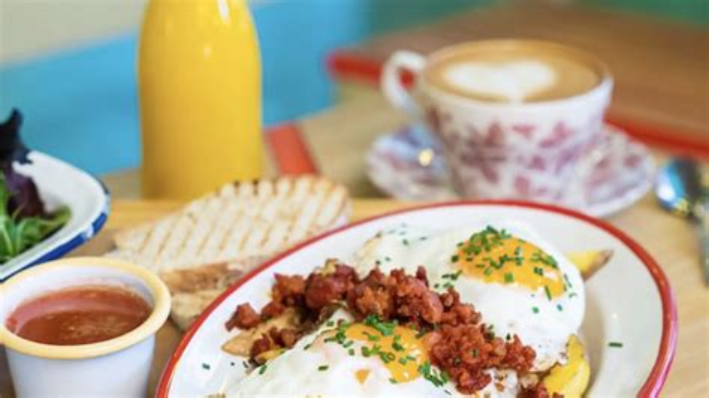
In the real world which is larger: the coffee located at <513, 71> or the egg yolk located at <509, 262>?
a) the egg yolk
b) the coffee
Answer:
b
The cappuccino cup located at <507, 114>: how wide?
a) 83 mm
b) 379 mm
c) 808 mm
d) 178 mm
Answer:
a
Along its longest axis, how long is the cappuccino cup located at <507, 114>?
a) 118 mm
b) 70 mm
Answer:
a
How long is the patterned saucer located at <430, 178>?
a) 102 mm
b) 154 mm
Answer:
b
